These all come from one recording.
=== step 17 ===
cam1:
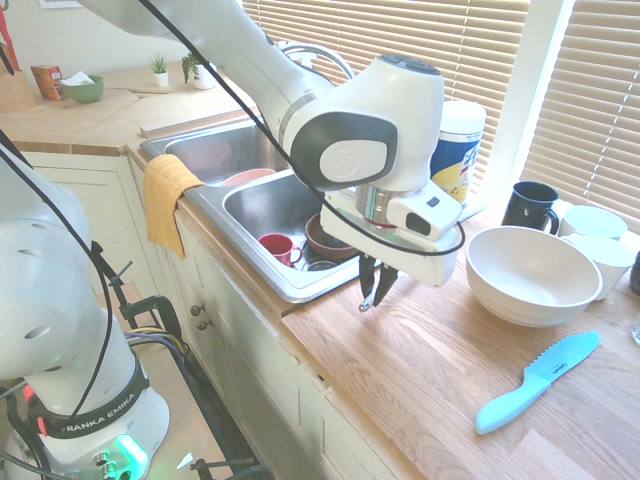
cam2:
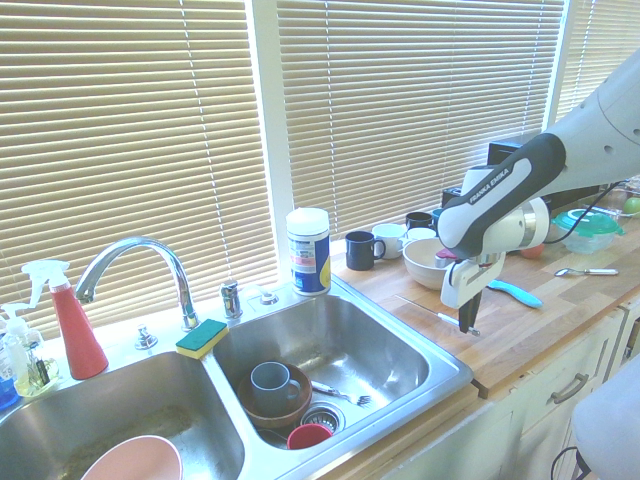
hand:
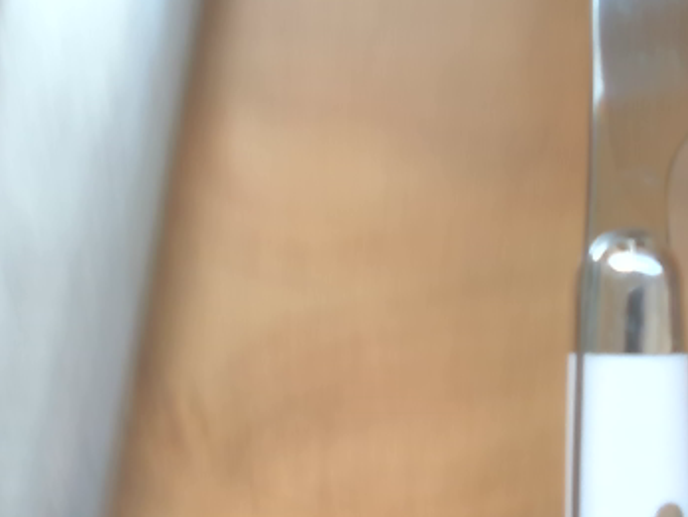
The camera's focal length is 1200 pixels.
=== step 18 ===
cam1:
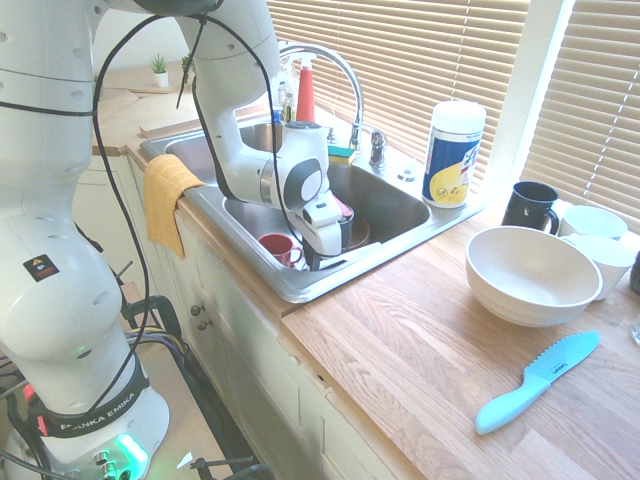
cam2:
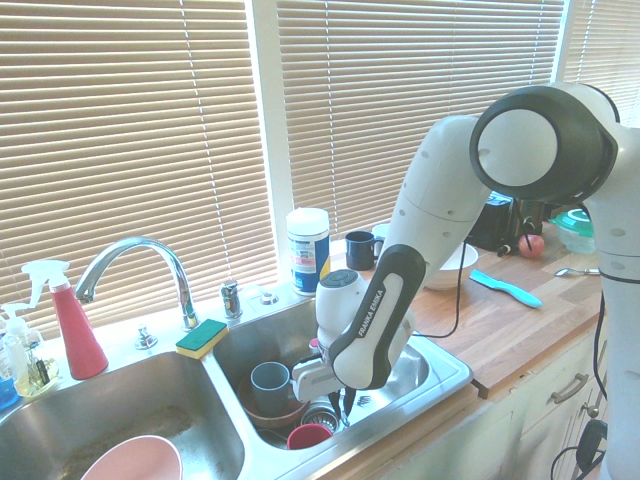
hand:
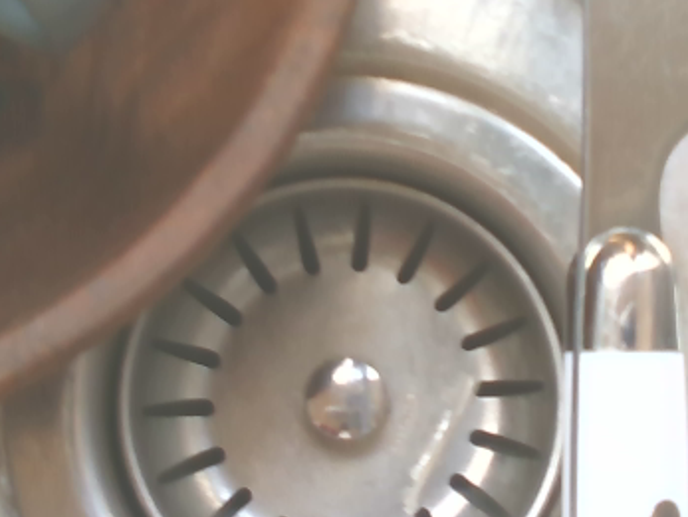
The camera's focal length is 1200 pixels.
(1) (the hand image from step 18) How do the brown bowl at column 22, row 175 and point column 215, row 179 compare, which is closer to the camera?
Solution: point column 215, row 179
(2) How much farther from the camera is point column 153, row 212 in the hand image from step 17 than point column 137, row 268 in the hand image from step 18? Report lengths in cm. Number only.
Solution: 2.9
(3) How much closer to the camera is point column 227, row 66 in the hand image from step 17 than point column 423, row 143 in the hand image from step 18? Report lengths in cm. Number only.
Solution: 2.9
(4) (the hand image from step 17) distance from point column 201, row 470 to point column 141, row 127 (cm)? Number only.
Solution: 5.1
